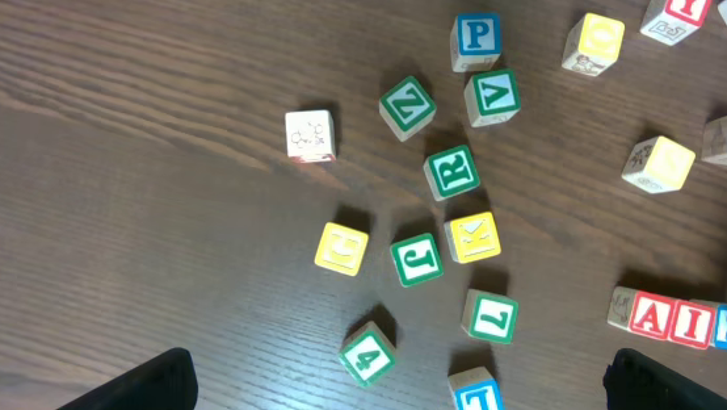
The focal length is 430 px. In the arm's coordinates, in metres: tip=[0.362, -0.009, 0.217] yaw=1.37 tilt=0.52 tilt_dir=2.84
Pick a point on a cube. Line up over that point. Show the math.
Cube: at (654, 314)
Spot straight below the gripper: (378, 287)
Offset right in the picture: about 0.192 m
Offset up in the picture: about -0.015 m
Picture right, in the arm's axes = (cos(yaw), sin(yaw)) = (cos(1.37), sin(1.37)) = (0.199, 0.980)
Picture up, in the arm's axes = (-sin(yaw), cos(yaw)) = (-0.980, 0.199)
Move = offset right * picture right + offset up * picture up = 0.192 * (0.199, 0.980) + (-0.015) * (-0.980, 0.199) = (0.053, 0.185) m
New position = tip + move = (0.362, -0.009) + (0.053, 0.185) = (0.415, 0.176) m
Length of the move = sqrt(0.053^2 + 0.185^2) = 0.192 m
Lined up before the move (within 0.02 m)? 0.192 >= 0.02, so no
